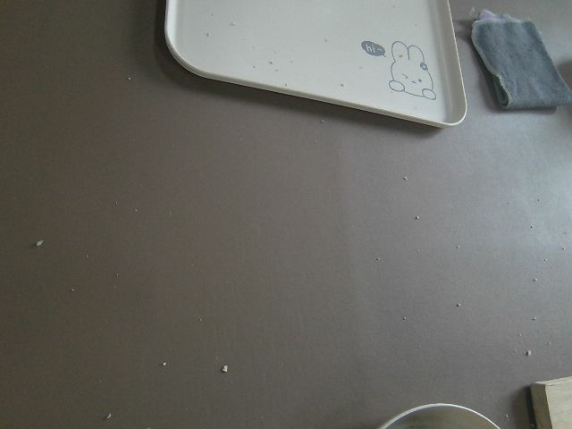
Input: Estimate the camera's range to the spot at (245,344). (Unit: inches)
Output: 11.5 in
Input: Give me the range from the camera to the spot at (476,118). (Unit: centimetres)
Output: 45.5 cm
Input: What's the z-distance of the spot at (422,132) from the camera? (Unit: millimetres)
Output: 417 mm
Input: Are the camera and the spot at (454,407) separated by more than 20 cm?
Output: Yes
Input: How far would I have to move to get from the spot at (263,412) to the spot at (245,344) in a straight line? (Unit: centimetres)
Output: 4.7 cm
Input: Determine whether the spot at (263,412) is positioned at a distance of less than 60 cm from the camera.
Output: Yes
